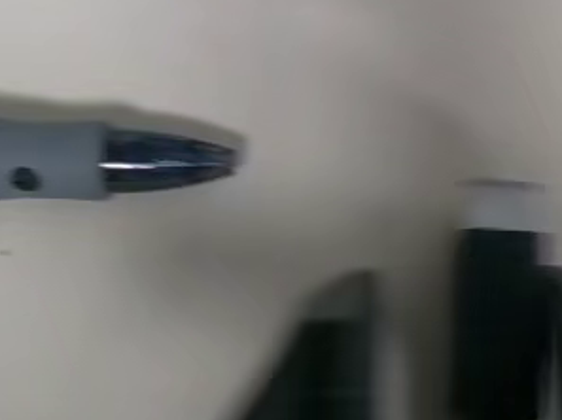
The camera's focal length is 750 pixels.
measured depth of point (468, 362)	0.092 metres
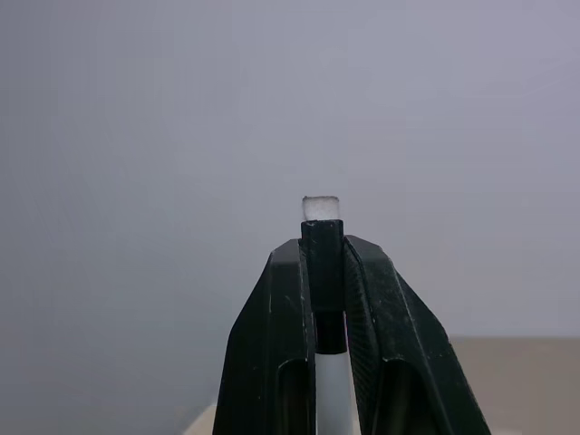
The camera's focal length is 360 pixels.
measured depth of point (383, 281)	0.072 metres
